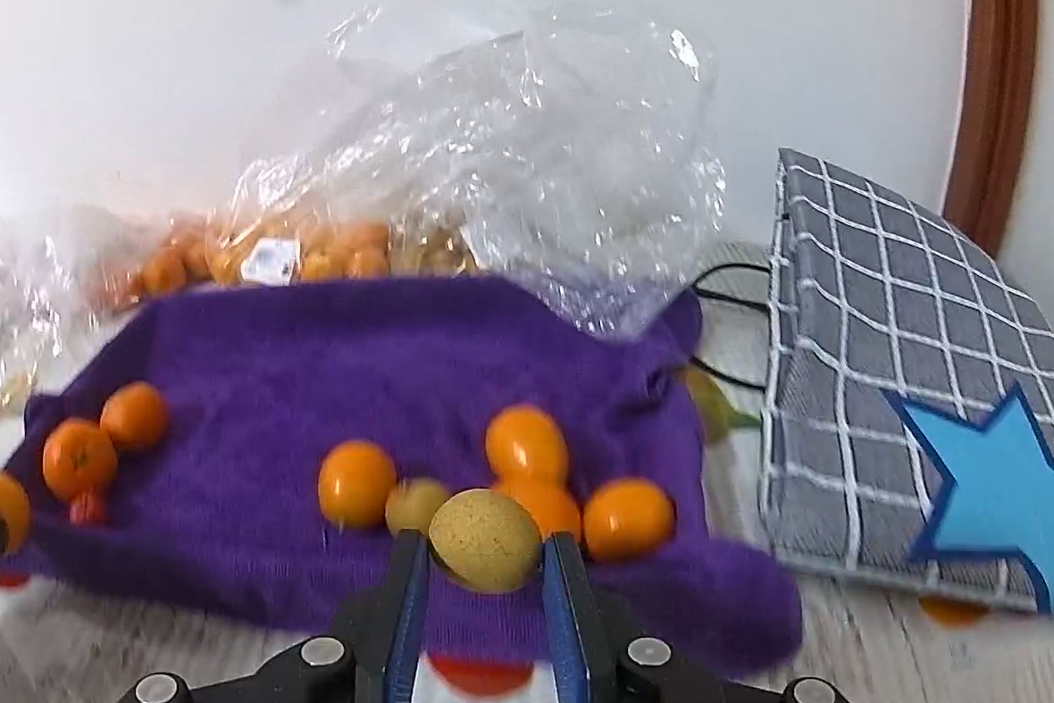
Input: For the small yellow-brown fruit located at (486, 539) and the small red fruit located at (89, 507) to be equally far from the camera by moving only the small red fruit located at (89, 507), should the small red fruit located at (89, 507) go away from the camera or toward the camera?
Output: toward the camera
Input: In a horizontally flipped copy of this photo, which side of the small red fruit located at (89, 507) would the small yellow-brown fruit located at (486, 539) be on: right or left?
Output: left
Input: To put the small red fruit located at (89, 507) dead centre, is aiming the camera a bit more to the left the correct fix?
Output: yes
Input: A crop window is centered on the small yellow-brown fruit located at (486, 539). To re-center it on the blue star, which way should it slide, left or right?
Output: right
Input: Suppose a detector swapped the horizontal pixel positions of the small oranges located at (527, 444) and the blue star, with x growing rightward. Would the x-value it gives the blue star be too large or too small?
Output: too small
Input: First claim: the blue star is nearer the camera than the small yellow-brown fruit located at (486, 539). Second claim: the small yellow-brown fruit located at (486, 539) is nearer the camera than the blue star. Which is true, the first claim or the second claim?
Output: the second claim
